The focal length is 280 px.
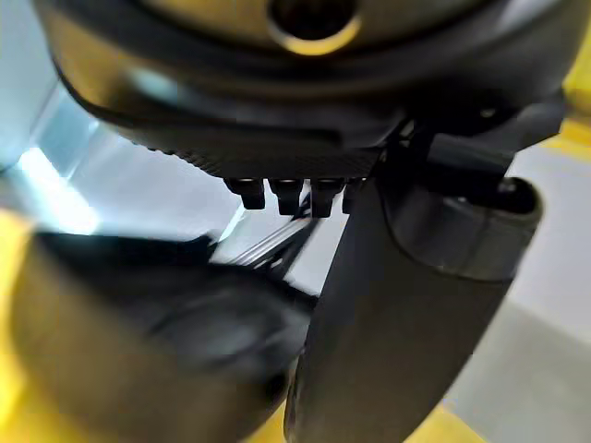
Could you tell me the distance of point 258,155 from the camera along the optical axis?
0.207 feet

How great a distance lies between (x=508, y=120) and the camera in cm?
4.7

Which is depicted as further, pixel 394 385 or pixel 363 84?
pixel 394 385

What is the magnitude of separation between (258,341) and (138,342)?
44mm

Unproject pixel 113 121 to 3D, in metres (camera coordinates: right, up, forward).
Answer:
(-0.039, 0.022, 0.056)

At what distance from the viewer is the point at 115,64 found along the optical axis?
0.044 m

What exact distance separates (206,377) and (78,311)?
0.048 metres

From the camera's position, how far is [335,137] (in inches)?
2.08

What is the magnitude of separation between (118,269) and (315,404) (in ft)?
0.301

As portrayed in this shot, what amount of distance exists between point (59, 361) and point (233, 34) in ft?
0.354

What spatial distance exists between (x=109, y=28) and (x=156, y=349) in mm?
91

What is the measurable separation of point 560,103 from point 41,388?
0.486 ft

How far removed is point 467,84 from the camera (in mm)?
42

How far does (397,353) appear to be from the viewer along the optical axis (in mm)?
63

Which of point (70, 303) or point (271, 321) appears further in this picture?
point (271, 321)

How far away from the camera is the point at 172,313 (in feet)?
0.359

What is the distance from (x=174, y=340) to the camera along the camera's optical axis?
0.100m

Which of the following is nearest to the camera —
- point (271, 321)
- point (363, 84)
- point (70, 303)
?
point (363, 84)

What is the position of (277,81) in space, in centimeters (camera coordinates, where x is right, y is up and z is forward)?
(-0.5, 2.4, 4.4)

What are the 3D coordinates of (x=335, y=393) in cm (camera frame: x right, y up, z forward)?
(0.7, -4.3, 7.5)

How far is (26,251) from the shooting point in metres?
0.098

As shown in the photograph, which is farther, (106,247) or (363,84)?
(106,247)

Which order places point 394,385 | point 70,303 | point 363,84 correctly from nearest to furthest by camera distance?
point 363,84 < point 394,385 < point 70,303
